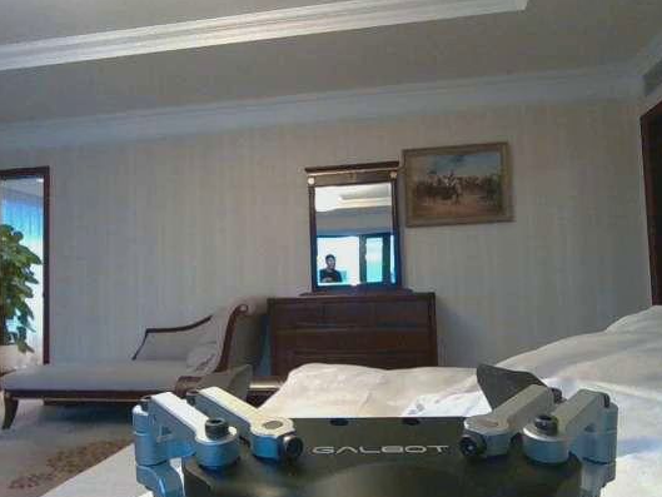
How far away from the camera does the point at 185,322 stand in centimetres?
399.4

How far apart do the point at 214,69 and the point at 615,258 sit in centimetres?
313.9

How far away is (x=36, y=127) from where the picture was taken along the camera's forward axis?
4.34m

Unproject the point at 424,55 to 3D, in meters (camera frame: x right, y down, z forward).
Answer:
(0.632, -1.299, 3.338)

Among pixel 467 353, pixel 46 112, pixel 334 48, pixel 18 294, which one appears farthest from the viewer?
pixel 18 294

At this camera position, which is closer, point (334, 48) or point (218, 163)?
point (334, 48)

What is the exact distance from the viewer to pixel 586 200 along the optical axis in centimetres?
357.2

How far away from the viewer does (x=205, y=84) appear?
3666 millimetres

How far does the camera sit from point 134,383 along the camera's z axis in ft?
10.89

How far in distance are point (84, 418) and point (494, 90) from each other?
12.849ft

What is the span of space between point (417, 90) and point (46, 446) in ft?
11.58

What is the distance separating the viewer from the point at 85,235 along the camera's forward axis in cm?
419.5

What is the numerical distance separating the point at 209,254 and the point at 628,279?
3169 millimetres

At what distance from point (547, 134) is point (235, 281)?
263.7 cm

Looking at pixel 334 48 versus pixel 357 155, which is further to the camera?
pixel 357 155

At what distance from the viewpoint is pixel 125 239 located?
413.6cm

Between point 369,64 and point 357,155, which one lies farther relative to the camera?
point 357,155

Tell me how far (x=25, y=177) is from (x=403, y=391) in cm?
422.8

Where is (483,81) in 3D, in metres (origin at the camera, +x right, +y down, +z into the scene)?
(1.158, -1.264, 3.747)

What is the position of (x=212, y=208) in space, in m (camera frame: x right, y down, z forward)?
(-0.968, -0.325, 4.038)

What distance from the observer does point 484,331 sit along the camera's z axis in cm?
361.2

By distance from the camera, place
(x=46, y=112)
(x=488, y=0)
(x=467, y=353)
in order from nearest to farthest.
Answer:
(x=488, y=0) → (x=467, y=353) → (x=46, y=112)

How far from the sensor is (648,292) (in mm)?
3447
